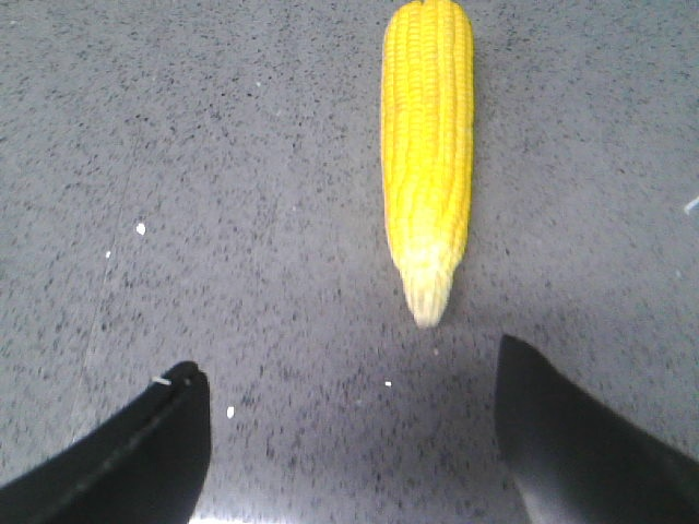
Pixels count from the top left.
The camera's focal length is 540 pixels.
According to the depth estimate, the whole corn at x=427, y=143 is 27.1 centimeters from the camera.
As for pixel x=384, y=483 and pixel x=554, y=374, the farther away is pixel x=384, y=483.
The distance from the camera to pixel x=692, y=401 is 27.8 centimeters.
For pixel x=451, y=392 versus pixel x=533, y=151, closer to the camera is pixel x=451, y=392.
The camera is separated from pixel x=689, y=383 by 28.1 centimeters.
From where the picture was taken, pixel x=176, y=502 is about 9.6 centimeters away.
